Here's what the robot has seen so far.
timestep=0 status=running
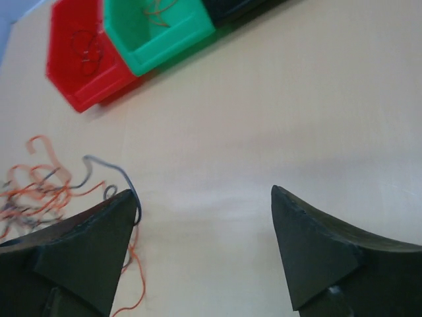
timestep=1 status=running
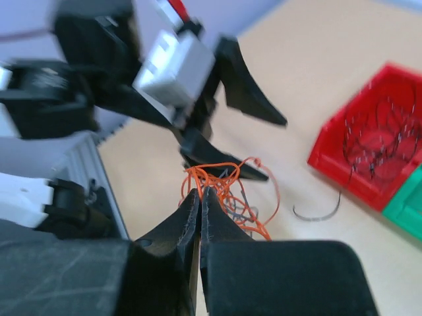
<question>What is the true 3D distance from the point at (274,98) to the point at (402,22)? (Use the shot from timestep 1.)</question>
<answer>27.5 centimeters</answer>
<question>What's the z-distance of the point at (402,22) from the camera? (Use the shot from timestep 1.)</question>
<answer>49.1 centimeters</answer>
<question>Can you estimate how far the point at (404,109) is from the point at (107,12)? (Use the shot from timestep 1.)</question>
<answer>40.6 centimeters</answer>
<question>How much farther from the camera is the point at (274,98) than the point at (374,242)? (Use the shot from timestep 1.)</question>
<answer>18.0 centimeters</answer>
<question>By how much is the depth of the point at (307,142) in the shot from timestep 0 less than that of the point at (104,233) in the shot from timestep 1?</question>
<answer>25.1 centimeters</answer>
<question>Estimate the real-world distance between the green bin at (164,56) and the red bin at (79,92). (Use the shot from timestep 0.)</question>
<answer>14.3 centimeters</answer>
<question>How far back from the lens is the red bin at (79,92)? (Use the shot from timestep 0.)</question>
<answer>36.8 centimeters</answer>
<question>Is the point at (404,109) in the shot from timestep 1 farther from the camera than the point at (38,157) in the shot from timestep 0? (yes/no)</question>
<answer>no</answer>
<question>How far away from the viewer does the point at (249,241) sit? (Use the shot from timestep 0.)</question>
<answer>24.1 centimeters</answer>
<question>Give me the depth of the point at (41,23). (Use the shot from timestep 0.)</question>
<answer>61.3 centimeters</answer>
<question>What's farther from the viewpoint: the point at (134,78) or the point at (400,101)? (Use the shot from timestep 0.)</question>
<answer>the point at (134,78)</answer>
